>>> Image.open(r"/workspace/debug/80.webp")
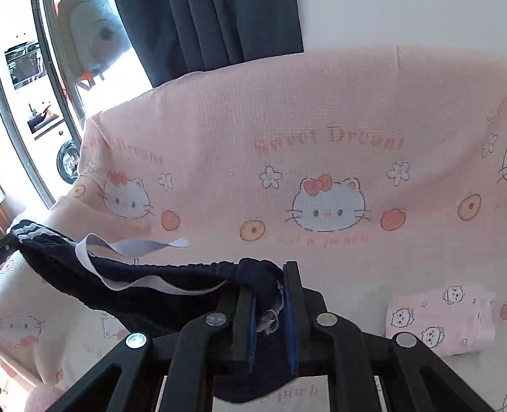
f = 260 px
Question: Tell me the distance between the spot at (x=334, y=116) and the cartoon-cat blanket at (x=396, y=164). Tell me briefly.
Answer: Roughly 176 millimeters.

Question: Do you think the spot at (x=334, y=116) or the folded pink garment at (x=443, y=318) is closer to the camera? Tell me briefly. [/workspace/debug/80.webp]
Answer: The folded pink garment at (x=443, y=318) is in front.

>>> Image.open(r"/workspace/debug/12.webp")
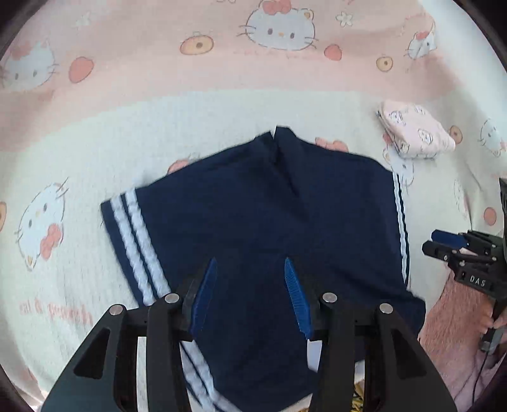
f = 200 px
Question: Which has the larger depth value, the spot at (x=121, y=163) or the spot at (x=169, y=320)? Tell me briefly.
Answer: The spot at (x=121, y=163), by depth.

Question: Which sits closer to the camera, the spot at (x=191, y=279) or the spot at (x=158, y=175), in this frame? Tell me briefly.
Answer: It's the spot at (x=191, y=279).

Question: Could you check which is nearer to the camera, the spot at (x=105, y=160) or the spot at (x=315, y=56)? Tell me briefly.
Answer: The spot at (x=105, y=160) is nearer.

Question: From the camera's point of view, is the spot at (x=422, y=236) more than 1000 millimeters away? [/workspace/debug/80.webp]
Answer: no

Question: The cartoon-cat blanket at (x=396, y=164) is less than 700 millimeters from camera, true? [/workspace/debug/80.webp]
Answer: yes

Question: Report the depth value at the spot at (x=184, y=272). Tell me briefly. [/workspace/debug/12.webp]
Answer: The spot at (x=184, y=272) sits about 185 millimeters away.

